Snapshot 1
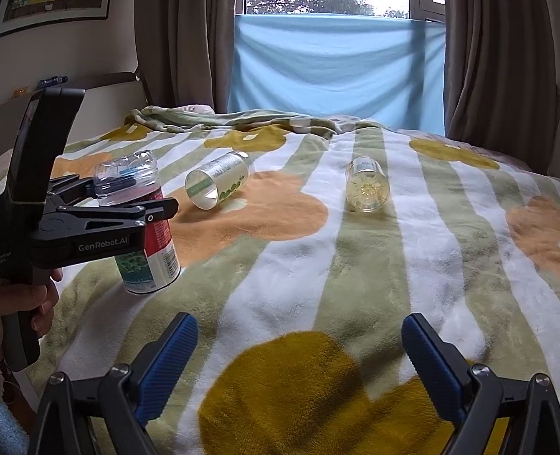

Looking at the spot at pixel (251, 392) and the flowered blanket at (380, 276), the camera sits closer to the spot at pixel (251, 392).
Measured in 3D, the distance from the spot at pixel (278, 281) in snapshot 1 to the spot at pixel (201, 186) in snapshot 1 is 19.9 cm.
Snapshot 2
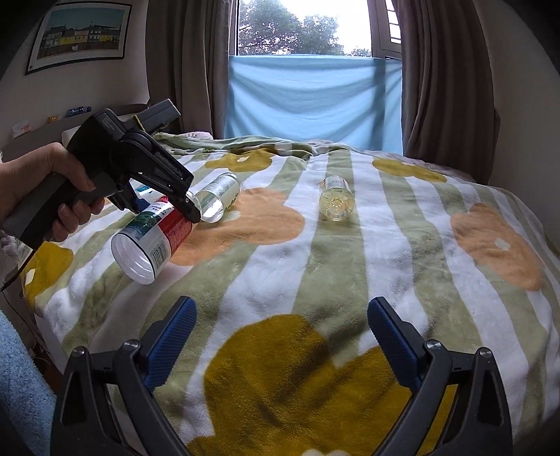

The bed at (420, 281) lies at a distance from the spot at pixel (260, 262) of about 19.8 cm.
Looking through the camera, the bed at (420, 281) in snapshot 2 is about 21.9 cm away.
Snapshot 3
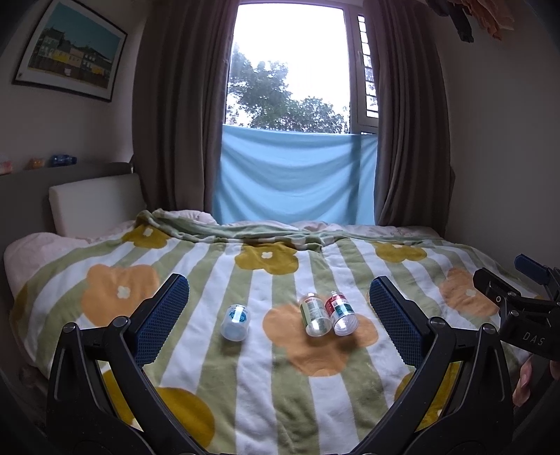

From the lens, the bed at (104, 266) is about 49.5 cm away.
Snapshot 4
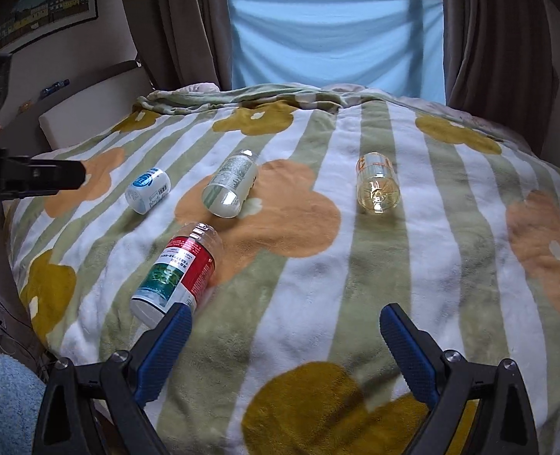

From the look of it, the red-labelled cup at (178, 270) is 20.4 cm from the camera.
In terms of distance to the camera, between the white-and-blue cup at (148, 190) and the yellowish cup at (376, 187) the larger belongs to the white-and-blue cup.
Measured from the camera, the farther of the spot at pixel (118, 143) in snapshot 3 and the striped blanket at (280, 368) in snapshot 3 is the spot at pixel (118, 143) in snapshot 3.
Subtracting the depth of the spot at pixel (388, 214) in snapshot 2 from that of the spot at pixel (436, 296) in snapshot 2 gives -17.5 cm.
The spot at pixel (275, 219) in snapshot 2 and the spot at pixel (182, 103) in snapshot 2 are 111.7 cm apart.
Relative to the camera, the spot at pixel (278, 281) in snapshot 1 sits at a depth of 21.0 cm.
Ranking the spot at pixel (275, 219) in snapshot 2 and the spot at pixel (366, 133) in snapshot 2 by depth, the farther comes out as the spot at pixel (366, 133) in snapshot 2.
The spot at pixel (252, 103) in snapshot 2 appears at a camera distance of 111.6 cm.
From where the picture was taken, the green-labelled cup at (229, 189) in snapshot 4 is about 31.2 cm away.
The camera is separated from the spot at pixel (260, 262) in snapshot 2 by 25.4 cm.
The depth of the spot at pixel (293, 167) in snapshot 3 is 134.4 cm.
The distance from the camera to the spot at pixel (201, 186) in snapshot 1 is 34.2 cm.
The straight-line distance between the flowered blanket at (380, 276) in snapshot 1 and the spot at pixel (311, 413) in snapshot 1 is 12.9 cm.
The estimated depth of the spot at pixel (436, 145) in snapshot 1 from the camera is 52.3 cm.
